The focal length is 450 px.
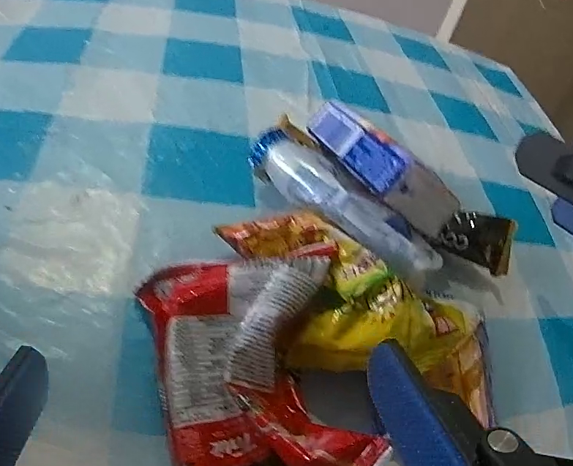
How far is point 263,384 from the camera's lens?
14.0cm

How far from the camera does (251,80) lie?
0.971 feet

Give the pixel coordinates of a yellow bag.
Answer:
(375, 322)

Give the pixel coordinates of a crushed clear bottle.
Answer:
(331, 197)

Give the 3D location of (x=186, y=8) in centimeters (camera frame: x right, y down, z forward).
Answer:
(-8.0, -19.5, 34.7)

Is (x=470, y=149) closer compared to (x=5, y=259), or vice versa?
(x=5, y=259)

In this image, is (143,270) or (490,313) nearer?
(143,270)

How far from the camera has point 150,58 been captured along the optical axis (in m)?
0.282

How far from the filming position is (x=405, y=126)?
31.8 centimetres

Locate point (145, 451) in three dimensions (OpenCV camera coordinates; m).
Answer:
(-0.046, 0.076, 0.136)

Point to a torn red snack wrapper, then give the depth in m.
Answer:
(244,453), 0.125 m

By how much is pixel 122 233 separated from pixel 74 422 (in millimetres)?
87

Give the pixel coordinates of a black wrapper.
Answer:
(478,241)

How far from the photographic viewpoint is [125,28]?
300 millimetres

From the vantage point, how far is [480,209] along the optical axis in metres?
0.283

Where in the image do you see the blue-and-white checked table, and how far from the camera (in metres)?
[68, 161], 0.204 metres

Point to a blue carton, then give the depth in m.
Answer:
(368, 153), 0.200 m

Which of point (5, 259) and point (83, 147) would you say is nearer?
point (5, 259)

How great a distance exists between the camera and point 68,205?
188mm

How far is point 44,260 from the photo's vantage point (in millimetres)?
167

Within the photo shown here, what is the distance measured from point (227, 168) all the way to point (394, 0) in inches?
54.53

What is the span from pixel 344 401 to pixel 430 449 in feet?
0.303

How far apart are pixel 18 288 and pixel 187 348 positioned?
77 mm
